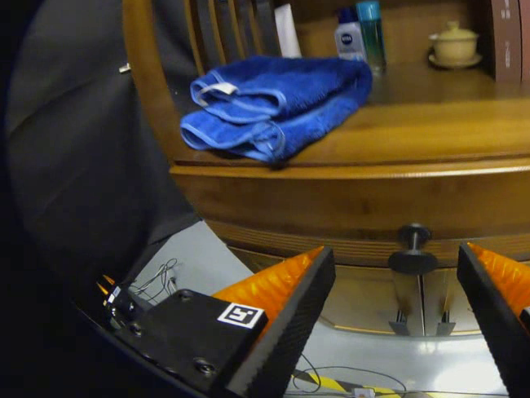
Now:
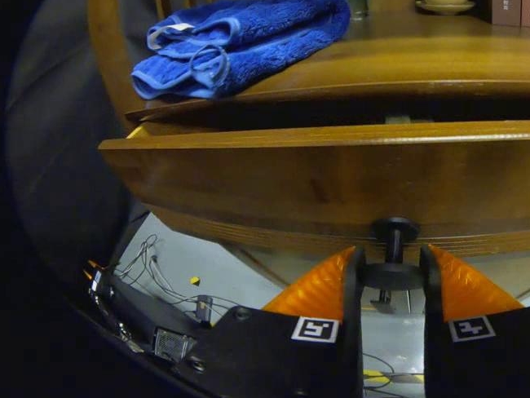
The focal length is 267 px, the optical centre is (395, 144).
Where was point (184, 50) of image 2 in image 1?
[234, 114]
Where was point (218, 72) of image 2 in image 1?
[276, 146]
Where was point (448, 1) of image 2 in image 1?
[457, 57]
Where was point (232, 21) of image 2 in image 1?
[279, 95]
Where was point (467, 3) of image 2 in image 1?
[474, 58]
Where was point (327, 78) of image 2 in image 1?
[363, 150]
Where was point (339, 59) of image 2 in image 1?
[368, 129]
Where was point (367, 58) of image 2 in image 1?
[392, 129]
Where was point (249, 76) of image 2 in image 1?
[299, 145]
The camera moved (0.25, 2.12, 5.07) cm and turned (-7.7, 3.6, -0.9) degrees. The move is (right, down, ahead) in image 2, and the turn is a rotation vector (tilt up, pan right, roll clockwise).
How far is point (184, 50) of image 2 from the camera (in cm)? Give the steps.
Match in image 1: (234, 114)
Lens distortion: too large to triangulate
Depth by eye ≈ 14.4 cm
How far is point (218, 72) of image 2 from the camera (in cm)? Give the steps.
Match in image 1: (276, 146)
Lens distortion: too large to triangulate
Depth by eye ≈ 12.1 cm
